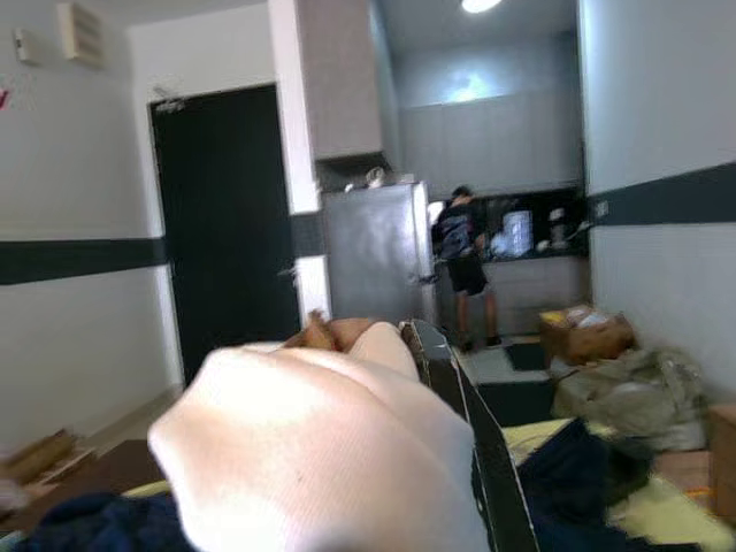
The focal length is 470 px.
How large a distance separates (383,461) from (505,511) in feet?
0.068

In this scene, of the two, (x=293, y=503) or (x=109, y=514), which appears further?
(x=109, y=514)

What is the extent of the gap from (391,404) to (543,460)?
0.686 metres

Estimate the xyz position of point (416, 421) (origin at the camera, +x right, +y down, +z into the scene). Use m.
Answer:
(0.006, 0.021, 0.069)

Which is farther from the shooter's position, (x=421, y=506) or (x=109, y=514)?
(x=109, y=514)

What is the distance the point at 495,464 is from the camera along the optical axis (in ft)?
0.236

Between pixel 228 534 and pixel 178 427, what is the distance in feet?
0.050

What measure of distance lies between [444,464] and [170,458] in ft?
0.123

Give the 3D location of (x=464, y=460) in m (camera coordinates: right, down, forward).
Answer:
(0.013, 0.027, 0.069)

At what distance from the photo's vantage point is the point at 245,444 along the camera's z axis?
0.211ft

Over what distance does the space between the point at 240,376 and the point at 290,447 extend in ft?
0.040

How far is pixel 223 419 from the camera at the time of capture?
0.212 feet

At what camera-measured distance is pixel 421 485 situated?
2.52 inches

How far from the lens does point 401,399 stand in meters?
0.070

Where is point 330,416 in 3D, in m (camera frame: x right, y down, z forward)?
(-0.006, 0.019, 0.063)

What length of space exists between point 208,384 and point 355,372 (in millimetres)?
21

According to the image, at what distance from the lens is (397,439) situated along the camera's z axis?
0.065 meters

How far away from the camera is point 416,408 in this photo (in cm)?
7.0

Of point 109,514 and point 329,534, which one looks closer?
point 329,534

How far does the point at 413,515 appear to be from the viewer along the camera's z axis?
6.1cm

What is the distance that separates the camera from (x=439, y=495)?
0.065 metres
